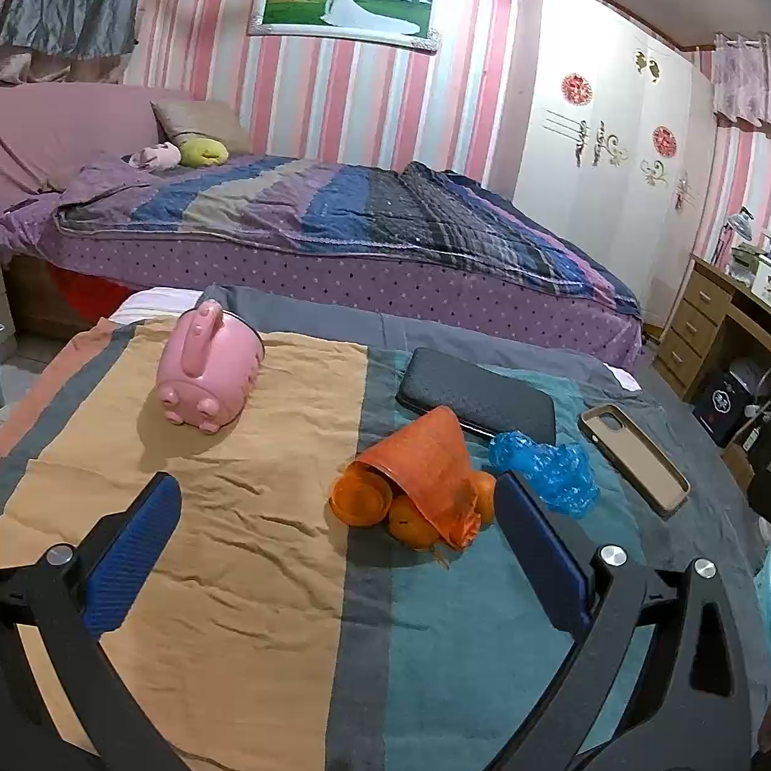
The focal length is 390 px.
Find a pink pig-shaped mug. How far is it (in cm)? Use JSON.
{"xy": [207, 370], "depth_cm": 25.0}
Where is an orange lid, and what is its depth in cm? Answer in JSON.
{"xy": [361, 501], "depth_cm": 23.1}
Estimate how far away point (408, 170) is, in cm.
231.2
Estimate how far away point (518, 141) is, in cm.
180.2
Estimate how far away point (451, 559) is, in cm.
21.5
